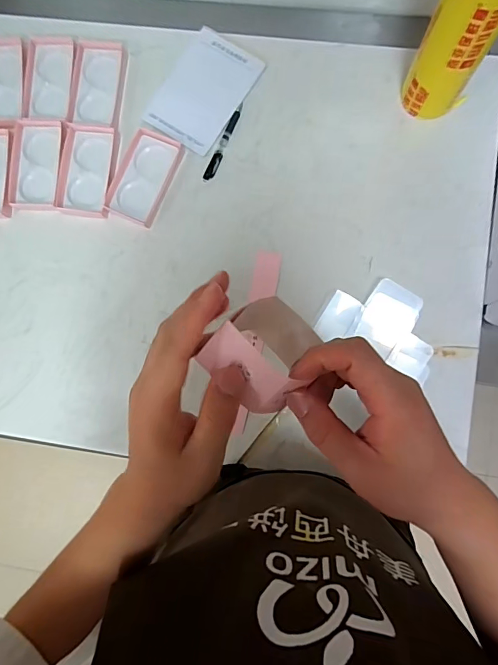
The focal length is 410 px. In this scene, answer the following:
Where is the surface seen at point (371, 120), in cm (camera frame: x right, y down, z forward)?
(19.9, -34.5, 67.4)

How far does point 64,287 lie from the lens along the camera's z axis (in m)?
0.673

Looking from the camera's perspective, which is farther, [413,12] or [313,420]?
[413,12]

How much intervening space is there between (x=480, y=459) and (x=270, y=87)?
1395mm

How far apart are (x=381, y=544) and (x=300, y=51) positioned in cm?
73.8

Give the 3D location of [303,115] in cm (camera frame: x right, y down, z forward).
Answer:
(9.1, -35.9, 68.5)

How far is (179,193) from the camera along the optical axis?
67.8cm

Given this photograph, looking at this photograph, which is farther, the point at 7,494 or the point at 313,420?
the point at 7,494

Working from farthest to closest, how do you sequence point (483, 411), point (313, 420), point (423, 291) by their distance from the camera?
point (483, 411) → point (423, 291) → point (313, 420)

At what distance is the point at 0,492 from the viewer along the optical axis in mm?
1571

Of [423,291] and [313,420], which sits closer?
[313,420]

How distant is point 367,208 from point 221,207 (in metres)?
0.234

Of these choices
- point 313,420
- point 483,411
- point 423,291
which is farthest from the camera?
point 483,411

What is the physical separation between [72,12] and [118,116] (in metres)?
0.275

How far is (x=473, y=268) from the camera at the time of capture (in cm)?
62.7

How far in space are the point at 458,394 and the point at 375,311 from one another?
0.573 ft

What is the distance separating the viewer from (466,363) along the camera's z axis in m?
0.622

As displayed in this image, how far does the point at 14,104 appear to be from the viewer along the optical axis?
70.6cm

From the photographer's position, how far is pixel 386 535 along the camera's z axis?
1.228 feet

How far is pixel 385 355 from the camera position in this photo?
0.625 meters

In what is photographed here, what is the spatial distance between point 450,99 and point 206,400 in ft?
2.049

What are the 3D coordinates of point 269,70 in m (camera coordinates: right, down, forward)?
(0.034, -0.439, 0.695)

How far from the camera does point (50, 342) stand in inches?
26.38
